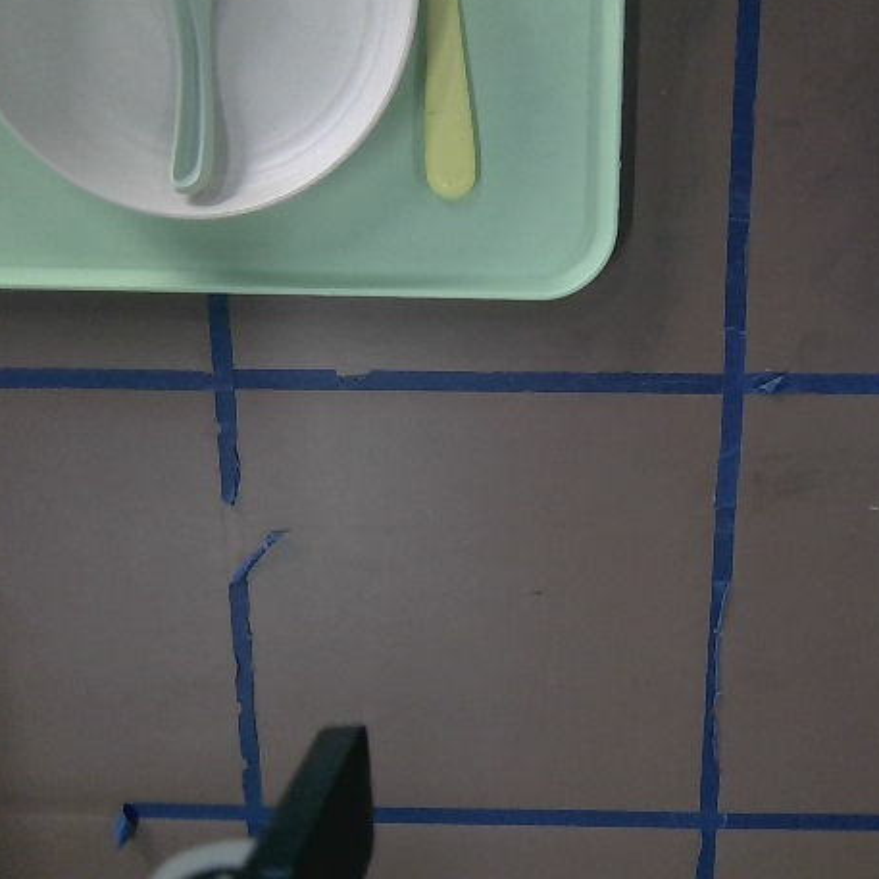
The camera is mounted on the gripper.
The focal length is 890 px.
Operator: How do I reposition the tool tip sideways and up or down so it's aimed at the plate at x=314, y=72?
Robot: 12.6 centimeters left, then 18.5 centimeters up
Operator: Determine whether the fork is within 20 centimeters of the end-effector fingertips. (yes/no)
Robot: No
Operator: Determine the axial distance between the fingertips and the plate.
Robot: 24.9 centimeters
